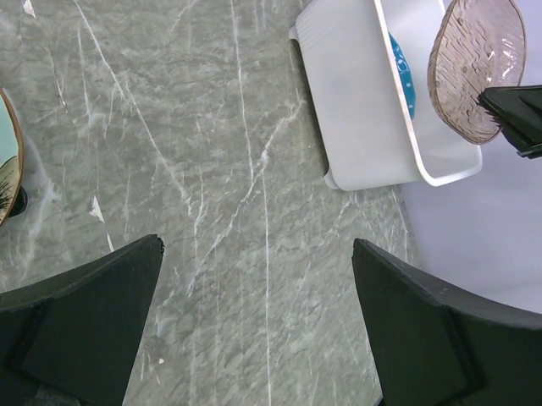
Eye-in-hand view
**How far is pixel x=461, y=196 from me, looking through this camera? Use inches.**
I'd estimate 27 inches.

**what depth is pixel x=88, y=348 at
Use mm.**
The camera is 90 millimetres from pixel x=88, y=348.

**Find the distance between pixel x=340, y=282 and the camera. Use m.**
It's 0.53 metres away.

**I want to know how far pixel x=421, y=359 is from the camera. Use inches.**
About 3 inches.

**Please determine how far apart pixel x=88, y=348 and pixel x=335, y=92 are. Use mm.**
Roughly 473 millimetres in a straight line.

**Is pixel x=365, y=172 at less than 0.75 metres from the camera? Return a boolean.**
True

